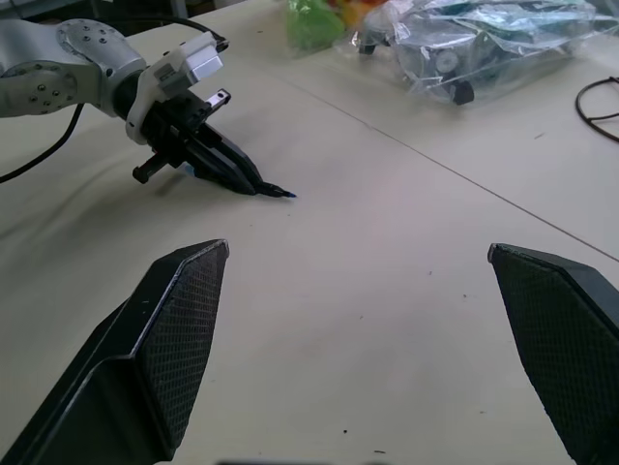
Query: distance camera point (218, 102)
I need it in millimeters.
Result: Estimated at 350 mm.
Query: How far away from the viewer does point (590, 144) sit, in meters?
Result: Around 0.368 m.
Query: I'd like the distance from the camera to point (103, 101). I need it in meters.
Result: 0.339 m from the camera.
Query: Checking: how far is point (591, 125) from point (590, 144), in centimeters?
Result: approx 3.5 cm
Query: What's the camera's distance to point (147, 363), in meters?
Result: It's 0.061 m away.
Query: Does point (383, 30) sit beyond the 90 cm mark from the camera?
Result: No
